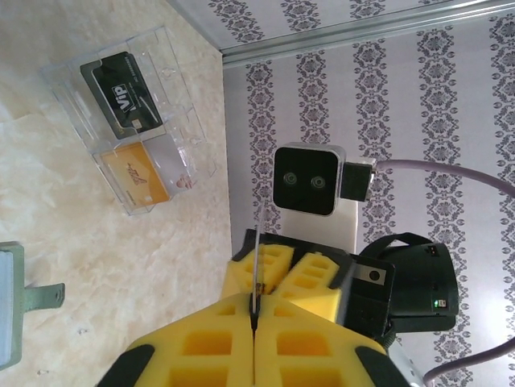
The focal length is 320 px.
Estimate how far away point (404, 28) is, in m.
0.69
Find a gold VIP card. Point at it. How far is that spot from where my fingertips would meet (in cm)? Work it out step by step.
Where the fingertips would meet: pixel (254, 311), depth ≈ 9.4 cm
Gold VIP card: pixel (129, 163), depth ≈ 38.7 cm
Ahead = object depth - fingertip depth = 38.7 - 9.4 = 29.3 cm
Right of the fingertips ≈ -15.1 cm
Down from the fingertips ≈ -7.5 cm
Distance = sqrt(ahead^2 + right^2 + down^2) = sqrt(29.3^2 + (-15.1)^2 + (-7.5)^2) = 33.8 cm
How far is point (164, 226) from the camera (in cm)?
50.7
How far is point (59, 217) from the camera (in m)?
0.33
